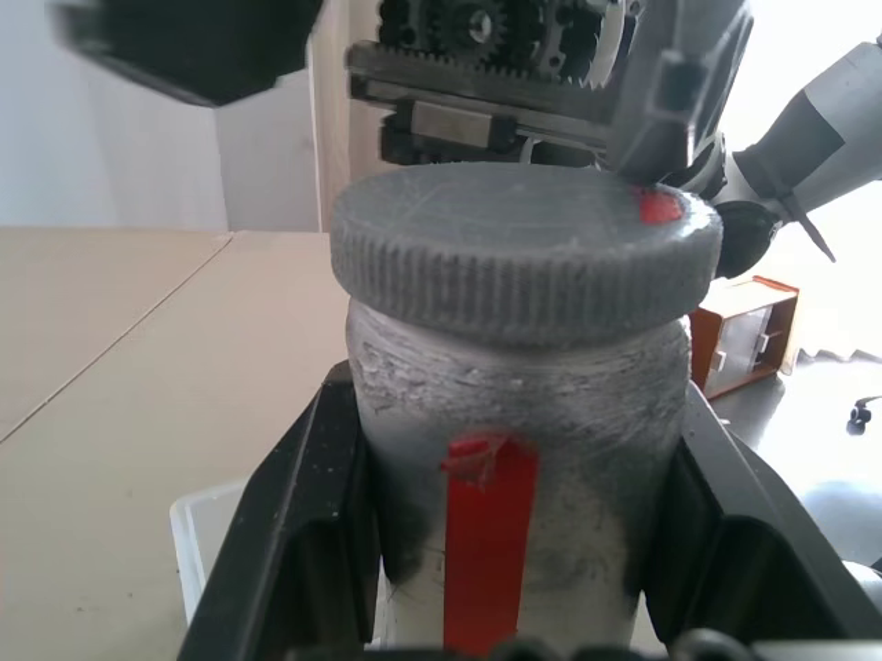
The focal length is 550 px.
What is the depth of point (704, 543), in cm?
6.1
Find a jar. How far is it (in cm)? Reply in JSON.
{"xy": [517, 456], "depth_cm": 5.8}
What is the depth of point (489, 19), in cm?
10.8
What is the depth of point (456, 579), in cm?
6.6
